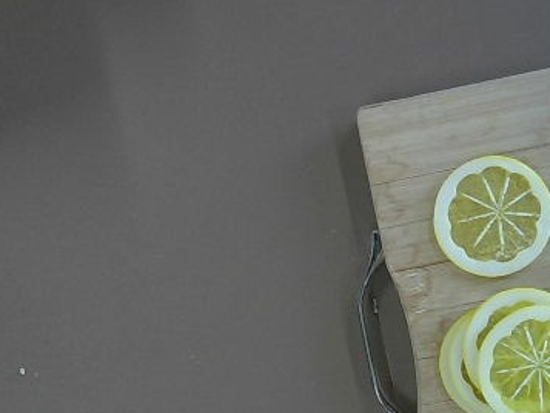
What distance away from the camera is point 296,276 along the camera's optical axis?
1.152 feet

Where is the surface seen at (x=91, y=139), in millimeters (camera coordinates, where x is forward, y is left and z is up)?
(378, 92, 33)

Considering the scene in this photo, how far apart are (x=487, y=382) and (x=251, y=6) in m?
0.22

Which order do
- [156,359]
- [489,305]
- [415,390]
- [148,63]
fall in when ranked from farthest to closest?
[148,63], [156,359], [415,390], [489,305]

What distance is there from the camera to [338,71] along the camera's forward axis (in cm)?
36.6

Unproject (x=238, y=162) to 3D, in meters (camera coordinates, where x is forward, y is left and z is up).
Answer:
(0.365, 0.018, 0.022)

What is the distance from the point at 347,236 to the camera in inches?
13.80

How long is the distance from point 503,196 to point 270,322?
0.414 ft

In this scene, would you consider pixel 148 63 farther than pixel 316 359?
Yes

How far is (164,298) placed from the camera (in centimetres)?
36.0

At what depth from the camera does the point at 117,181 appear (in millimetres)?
373

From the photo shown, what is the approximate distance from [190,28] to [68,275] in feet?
0.46

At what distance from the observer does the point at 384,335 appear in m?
0.34

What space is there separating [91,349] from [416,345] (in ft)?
0.53

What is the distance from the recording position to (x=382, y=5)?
36.8 cm

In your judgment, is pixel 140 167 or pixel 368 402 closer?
pixel 368 402

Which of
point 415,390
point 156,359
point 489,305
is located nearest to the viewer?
point 489,305

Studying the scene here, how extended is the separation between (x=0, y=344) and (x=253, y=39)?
7.82 inches

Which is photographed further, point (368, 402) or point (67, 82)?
point (67, 82)

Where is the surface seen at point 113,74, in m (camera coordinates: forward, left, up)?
(0.382, 0.081, 0.066)

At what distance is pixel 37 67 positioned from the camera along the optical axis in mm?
389

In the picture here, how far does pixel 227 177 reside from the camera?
36.5 centimetres

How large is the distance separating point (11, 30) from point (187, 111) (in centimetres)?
10.3
